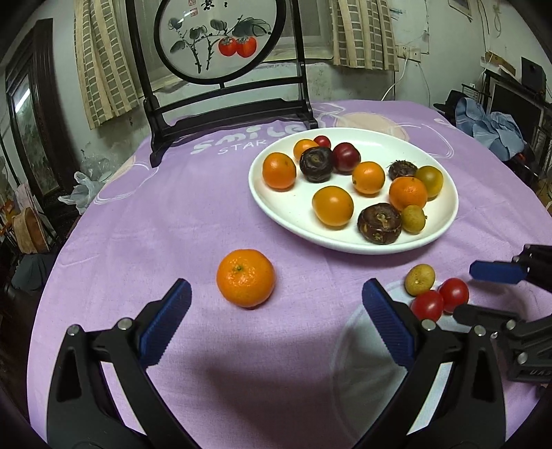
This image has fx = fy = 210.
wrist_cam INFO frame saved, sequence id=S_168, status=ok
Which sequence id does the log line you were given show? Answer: S_168
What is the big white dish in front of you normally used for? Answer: Holding or serving food
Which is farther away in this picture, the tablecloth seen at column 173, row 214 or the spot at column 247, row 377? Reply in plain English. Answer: Farther: the tablecloth seen at column 173, row 214
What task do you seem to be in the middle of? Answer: I seem to be sorting or gathering round fruits on a table, perhaps to put them in the white bowl.
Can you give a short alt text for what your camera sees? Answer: Black robot grippers reach over a purple-covered table with a white bowl of assorted round fruits.
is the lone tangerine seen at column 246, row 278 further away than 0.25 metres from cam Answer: Nope.
